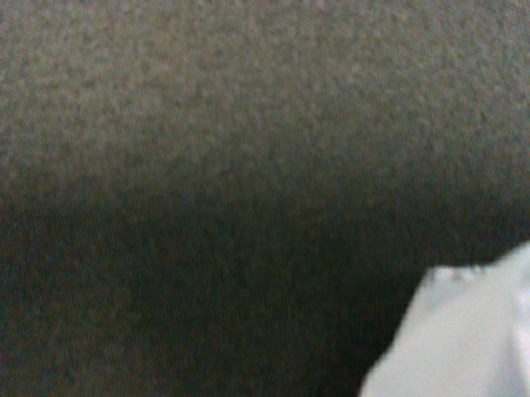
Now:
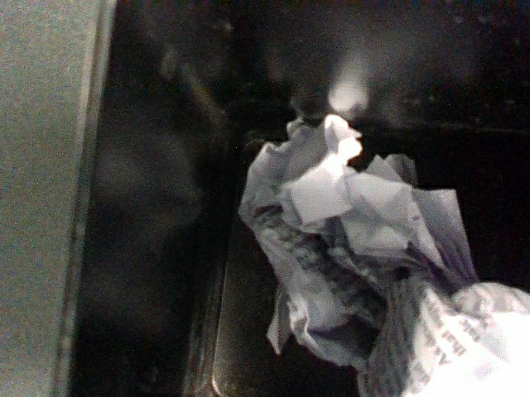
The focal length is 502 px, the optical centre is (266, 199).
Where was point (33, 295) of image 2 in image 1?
out of view
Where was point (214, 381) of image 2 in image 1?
out of view
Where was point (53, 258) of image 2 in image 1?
out of view
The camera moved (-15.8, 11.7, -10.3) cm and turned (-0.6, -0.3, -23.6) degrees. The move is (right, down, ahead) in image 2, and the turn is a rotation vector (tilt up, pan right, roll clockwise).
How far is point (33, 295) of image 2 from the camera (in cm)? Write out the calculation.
Match in image 1: out of view, so can't triangulate
Depth by eye ~ 17.8 cm
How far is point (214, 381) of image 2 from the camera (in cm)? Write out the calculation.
Match in image 1: out of view, so can't triangulate
Depth by eye ~ 17.4 cm
